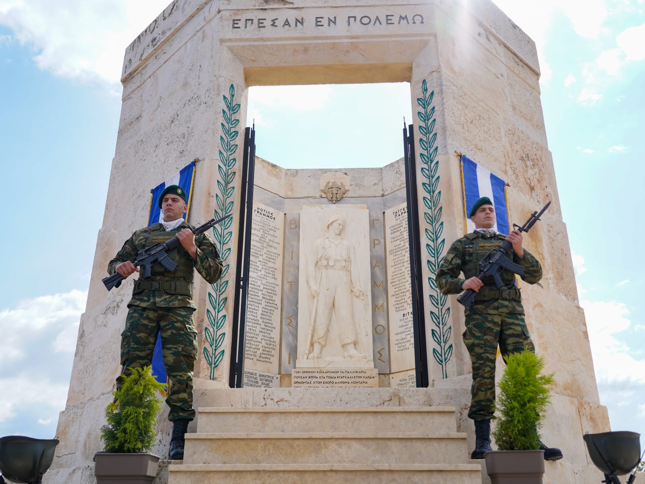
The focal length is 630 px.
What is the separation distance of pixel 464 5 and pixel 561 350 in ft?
14.4

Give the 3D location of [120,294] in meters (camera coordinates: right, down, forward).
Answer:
(-2.23, 0.58, 6.97)

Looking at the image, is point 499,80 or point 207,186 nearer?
point 207,186

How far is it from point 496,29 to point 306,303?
4.85 metres

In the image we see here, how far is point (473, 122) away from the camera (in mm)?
7318

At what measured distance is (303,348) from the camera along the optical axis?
9535 mm

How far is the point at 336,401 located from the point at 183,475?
59.9 inches

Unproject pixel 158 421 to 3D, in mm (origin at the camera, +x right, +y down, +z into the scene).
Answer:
(-1453, 1597, 5594)

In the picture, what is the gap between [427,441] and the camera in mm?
4789

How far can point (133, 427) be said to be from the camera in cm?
431

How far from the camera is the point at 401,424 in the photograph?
5.01 m

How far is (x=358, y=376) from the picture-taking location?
9175mm

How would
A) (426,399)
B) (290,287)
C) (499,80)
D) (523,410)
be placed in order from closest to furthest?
(523,410) < (426,399) < (499,80) < (290,287)

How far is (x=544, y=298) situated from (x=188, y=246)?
4.04 meters

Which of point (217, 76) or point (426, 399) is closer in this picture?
point (426, 399)

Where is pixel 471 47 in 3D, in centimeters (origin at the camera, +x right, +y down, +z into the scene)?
(185, -242, 779)

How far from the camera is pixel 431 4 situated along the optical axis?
7.64m

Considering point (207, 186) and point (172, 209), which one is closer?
point (172, 209)

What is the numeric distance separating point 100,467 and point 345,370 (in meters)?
5.31

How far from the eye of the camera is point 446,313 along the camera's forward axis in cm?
620

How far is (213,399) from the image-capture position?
5.49 metres

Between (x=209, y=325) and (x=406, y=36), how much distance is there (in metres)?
4.12

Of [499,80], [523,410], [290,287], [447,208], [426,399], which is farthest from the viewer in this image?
[290,287]
